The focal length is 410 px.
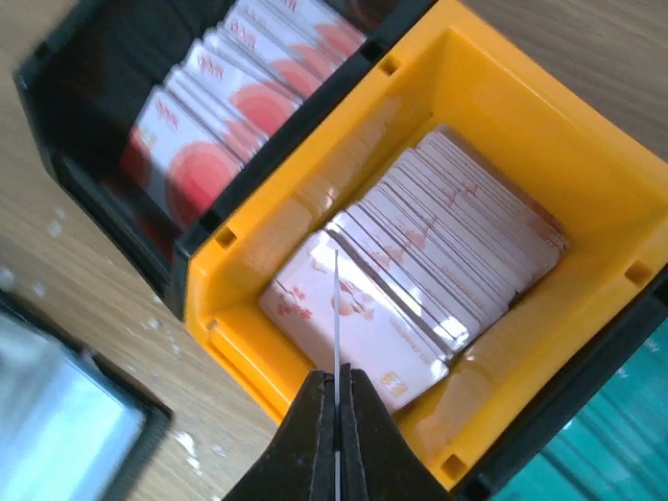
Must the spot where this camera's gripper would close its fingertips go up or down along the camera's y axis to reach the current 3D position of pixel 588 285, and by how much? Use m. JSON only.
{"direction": "up", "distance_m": 0.021}

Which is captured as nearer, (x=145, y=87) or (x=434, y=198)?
(x=434, y=198)

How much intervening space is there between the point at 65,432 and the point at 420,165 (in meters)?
0.24

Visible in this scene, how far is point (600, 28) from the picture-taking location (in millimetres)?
218

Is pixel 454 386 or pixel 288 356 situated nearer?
pixel 454 386

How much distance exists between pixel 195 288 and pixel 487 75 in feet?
0.47

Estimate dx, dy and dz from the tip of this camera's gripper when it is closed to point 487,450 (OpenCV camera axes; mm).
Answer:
(50, 33, 38)

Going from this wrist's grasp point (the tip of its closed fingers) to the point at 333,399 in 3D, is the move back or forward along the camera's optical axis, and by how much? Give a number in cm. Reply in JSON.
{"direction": "back", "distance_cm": 1.8}

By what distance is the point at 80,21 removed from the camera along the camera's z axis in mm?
175

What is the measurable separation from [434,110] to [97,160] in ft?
0.61

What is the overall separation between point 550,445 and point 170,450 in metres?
0.20

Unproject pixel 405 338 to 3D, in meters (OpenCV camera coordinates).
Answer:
(0.033, 0.041, 0.196)

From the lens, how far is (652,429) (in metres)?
0.19

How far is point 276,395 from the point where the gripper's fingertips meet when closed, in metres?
0.09

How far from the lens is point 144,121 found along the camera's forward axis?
0.759 feet

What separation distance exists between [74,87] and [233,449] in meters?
0.20

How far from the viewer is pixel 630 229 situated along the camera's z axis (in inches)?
5.92

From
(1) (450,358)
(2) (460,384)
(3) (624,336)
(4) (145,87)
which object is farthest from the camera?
(4) (145,87)

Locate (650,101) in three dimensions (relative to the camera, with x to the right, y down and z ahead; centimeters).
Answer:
(16.4, -7.8, 21.1)

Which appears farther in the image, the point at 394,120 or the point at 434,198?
the point at 434,198

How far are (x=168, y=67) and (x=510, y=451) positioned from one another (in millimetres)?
242

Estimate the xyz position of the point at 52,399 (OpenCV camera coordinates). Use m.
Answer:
(-0.163, 0.085, 0.233)

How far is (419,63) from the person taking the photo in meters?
0.15

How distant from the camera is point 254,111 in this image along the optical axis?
0.711 feet

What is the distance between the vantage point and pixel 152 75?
220 millimetres

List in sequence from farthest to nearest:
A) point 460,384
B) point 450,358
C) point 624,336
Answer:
1. point 450,358
2. point 460,384
3. point 624,336

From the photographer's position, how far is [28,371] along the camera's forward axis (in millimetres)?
246
